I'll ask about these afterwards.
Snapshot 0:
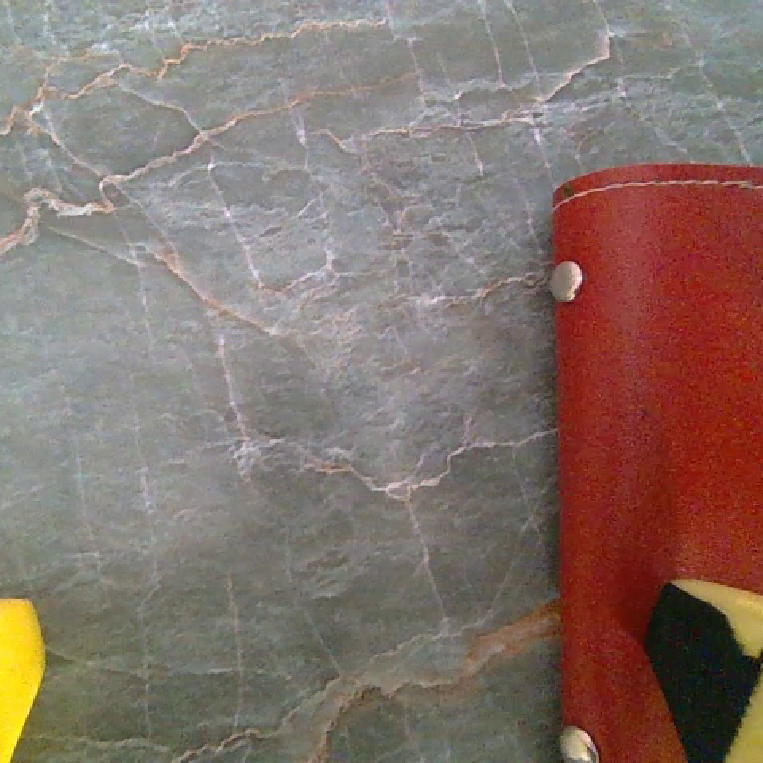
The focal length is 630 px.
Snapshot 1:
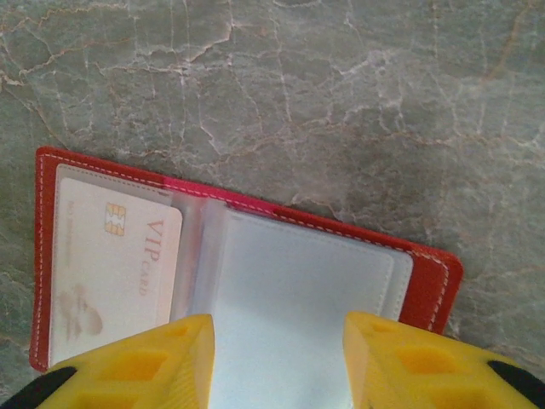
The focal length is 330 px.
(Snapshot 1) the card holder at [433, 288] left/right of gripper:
right
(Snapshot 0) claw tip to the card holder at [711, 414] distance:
0.063 metres
